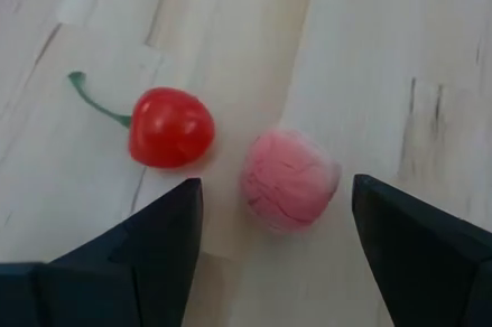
Before grasping the green stem, what lateral and vertical alignment move is needed, in millimeters? -> 67 mm left, 30 mm up
fingertips to the green stem, forward component along the gripper's axis only, in millimeters? -> 27 mm
